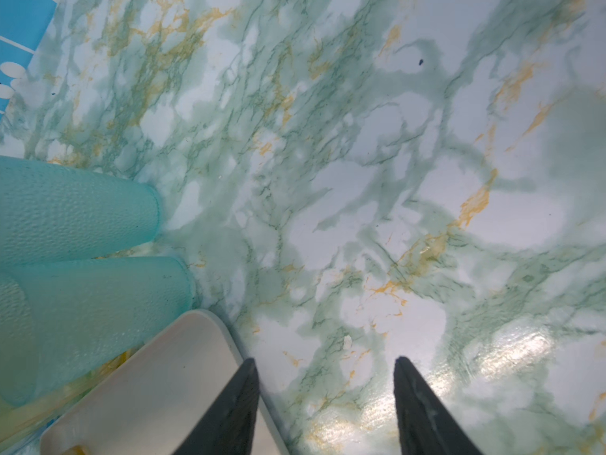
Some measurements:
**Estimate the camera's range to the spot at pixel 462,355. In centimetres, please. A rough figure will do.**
I'd estimate 17 cm.

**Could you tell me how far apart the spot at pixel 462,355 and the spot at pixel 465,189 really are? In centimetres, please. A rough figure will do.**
Estimated: 10 cm.

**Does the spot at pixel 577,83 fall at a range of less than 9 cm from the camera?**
no

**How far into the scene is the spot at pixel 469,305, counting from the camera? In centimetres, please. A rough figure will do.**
That's 16 cm.

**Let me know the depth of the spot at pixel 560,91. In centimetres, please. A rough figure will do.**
13 cm or so.

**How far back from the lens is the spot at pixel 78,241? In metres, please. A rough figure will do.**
The depth is 0.22 m.

